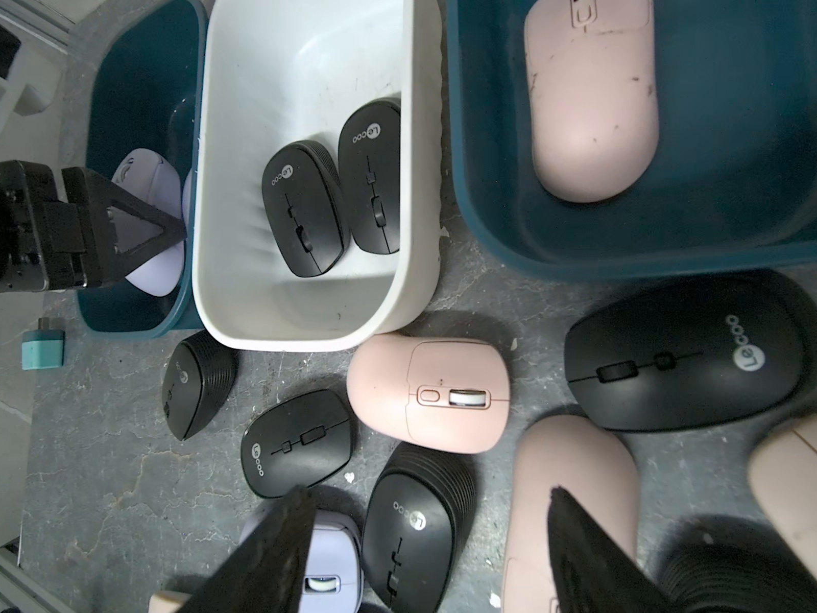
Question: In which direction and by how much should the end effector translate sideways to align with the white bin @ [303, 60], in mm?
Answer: That's 107 millimetres to the left.

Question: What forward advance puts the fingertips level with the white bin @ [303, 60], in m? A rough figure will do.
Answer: Around 0.27 metres to go.

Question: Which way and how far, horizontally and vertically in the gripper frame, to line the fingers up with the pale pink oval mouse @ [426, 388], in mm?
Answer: Shift 5 millimetres to the left and 30 millimetres down.

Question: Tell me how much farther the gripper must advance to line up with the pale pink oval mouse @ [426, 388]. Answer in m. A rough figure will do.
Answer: The pale pink oval mouse @ [426, 388]: 0.08 metres.

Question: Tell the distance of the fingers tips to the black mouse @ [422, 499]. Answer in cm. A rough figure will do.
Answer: Looks like 10 centimetres.

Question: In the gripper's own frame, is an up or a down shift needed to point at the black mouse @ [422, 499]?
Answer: For pointing at the black mouse @ [422, 499], the required vertical shift in the gripper's frame is down.

